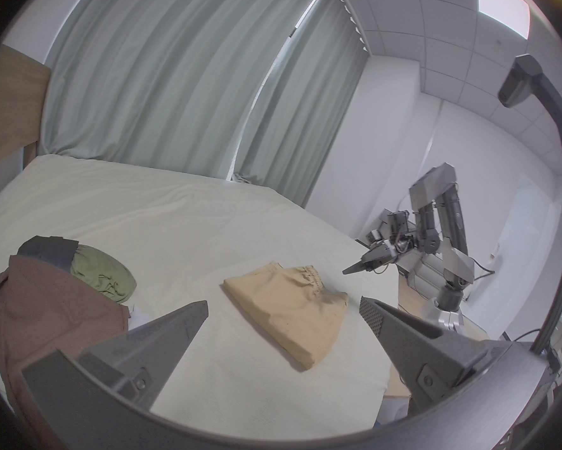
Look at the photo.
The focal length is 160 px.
farther one between the spot at (326, 219) and the spot at (208, 77): The spot at (326, 219)
closer: the spot at (275, 218) or the spot at (326, 201): The spot at (275, 218)
viewer distance to the spot at (253, 178): 1.59 metres
measured distance the spot at (253, 178) to the spot at (326, 219): 1.25 metres
